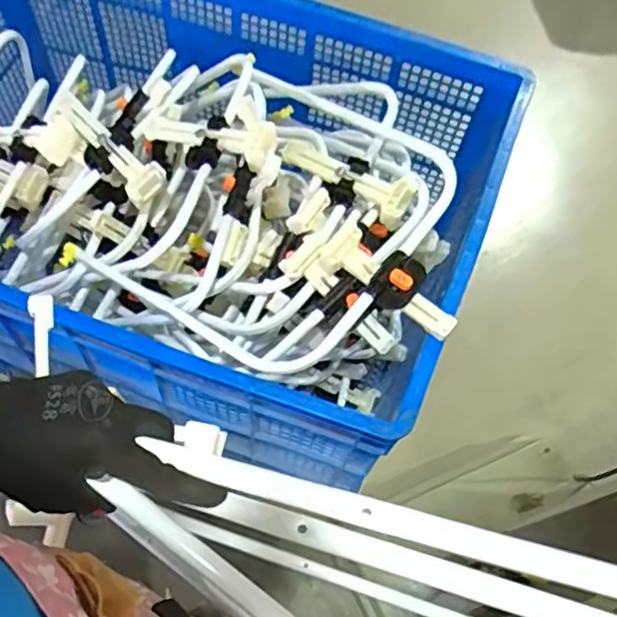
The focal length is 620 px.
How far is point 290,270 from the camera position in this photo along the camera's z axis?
90.2cm

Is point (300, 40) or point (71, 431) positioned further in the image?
point (300, 40)

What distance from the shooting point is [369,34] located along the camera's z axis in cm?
114.7

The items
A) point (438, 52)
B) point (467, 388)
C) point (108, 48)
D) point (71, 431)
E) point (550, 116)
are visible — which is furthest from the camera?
point (550, 116)

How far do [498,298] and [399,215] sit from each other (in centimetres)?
79.2

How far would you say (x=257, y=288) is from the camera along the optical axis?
937mm

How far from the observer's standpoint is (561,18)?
2.11 m

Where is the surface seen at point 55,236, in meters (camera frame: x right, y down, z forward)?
(-0.444, -0.122, 1.079)

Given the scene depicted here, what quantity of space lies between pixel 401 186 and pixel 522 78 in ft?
1.00

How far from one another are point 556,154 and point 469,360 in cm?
68.0

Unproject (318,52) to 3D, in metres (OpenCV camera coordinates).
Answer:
(0.009, -0.436, 1.200)

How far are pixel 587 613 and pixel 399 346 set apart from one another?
3.023ft

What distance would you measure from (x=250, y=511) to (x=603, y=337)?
1.60 metres

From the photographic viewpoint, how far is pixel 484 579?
33.9 cm

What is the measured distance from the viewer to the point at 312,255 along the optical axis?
0.89 meters

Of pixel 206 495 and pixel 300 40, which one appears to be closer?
pixel 206 495

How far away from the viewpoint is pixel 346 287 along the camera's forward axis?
89.8 centimetres

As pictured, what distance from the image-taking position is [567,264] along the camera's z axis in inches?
71.35

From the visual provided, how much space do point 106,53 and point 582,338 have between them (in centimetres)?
132.7

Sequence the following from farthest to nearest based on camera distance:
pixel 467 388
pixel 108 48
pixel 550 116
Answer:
pixel 550 116 > pixel 467 388 > pixel 108 48

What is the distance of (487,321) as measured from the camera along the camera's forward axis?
5.248 ft

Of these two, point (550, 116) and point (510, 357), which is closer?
point (510, 357)

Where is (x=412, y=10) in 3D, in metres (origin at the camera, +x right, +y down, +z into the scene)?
(0.301, -0.887, 2.158)
